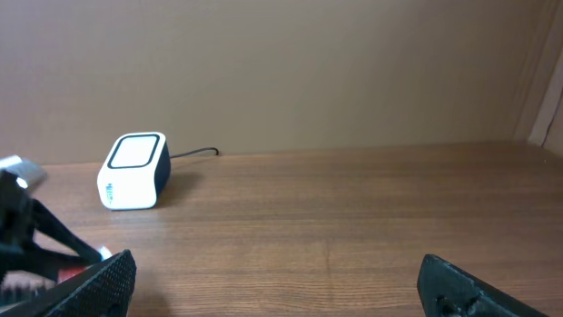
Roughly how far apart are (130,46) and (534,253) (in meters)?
0.691

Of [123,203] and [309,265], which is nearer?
[309,265]

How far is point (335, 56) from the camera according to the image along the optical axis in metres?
0.562

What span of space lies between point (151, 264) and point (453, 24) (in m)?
0.635

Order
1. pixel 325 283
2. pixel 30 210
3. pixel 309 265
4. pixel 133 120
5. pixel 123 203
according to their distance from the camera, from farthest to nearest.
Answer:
pixel 133 120 → pixel 123 203 → pixel 309 265 → pixel 325 283 → pixel 30 210

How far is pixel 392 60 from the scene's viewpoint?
1.862ft

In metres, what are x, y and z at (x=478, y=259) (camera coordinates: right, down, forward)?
(0.227, 0.117, 0.341)

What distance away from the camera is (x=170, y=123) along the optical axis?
0.613 metres

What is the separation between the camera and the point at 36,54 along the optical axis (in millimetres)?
545

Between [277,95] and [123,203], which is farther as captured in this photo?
[277,95]

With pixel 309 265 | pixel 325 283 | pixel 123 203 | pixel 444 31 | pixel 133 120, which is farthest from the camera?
pixel 133 120

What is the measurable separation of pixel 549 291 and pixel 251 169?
442 mm

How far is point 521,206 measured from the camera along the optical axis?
0.428m

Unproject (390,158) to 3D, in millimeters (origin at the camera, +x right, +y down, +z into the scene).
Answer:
(218, 0, 591)

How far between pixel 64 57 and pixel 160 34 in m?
0.193

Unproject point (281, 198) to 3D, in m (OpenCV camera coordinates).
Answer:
(-0.001, 0.065, 0.477)

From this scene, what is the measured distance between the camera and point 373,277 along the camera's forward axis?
1.060 feet

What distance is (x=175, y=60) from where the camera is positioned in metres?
0.558

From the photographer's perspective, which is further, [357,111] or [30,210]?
[357,111]

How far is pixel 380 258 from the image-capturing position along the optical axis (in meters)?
0.348

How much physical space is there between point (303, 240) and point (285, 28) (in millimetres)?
378

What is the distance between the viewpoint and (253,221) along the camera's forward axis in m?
0.425

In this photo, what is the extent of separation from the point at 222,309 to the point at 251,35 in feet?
1.484
